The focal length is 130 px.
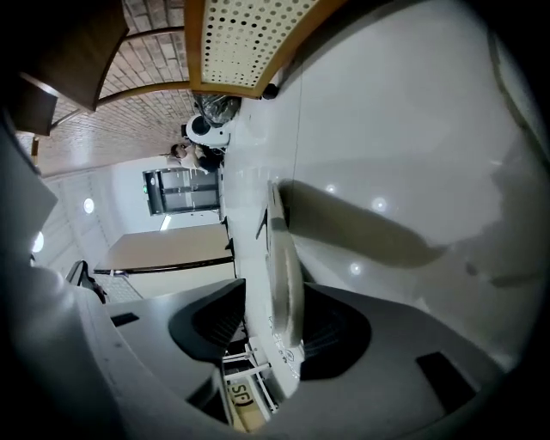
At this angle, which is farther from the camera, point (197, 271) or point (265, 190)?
point (197, 271)

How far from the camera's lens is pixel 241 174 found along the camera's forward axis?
2.156 feet

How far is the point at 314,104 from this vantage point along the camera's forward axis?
0.503 feet

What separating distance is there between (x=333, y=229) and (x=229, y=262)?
1.393 m

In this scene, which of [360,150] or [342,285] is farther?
[342,285]

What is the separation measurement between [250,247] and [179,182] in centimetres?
520.5

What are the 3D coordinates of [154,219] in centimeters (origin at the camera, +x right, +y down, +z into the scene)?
(-476.2, 5.6, 418.6)

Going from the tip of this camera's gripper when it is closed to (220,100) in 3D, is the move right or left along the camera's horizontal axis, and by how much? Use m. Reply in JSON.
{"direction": "left", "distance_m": 0.268}

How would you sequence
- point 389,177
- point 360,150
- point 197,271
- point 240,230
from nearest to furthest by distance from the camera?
point 389,177 → point 360,150 → point 240,230 → point 197,271

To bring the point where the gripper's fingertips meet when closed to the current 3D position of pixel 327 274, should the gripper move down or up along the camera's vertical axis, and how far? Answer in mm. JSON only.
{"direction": "down", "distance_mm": 30}

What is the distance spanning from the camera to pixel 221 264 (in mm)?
1308

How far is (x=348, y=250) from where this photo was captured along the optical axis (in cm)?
14.2

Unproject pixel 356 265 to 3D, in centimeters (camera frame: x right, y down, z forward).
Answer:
(9.8, 5.6, 13.2)

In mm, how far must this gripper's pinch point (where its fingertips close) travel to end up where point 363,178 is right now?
139

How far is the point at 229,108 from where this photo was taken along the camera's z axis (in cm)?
56.6

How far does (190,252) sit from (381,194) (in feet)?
5.360

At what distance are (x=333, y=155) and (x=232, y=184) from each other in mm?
978

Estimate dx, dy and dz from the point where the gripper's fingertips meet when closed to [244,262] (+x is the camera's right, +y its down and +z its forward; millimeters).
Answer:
(-184, 252, 749)

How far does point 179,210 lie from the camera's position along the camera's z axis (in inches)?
182.90

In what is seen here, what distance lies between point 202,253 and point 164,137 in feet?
6.317

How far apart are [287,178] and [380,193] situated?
0.177 m

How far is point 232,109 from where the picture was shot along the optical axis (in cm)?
57.6

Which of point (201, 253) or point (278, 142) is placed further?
point (201, 253)

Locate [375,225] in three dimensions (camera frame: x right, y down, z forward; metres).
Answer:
(0.102, 0.007, 0.110)

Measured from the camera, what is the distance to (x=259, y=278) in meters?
0.534

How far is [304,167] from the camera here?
0.662ft

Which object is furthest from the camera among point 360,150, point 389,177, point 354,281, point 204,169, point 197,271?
point 204,169
